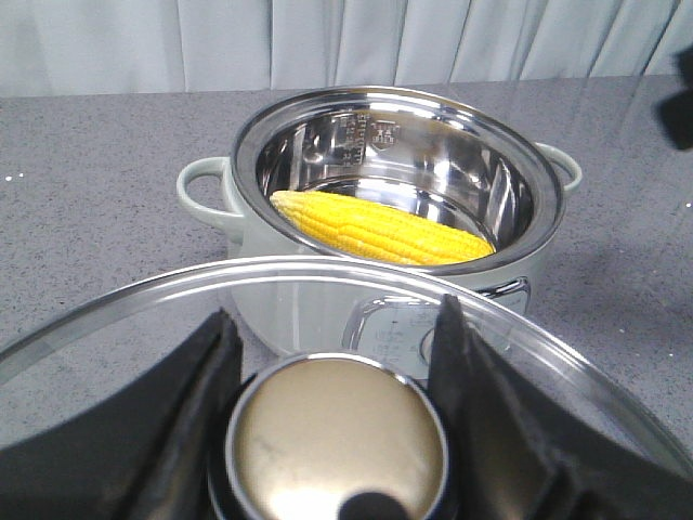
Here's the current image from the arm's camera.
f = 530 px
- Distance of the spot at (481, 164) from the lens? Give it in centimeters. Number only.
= 44.4
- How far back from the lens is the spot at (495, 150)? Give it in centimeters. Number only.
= 43.3
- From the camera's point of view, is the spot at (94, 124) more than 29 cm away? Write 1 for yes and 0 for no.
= 1
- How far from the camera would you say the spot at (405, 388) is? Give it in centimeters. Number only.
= 10.3
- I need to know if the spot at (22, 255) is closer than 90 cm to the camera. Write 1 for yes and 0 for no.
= 1
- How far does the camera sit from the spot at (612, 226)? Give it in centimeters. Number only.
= 58.2
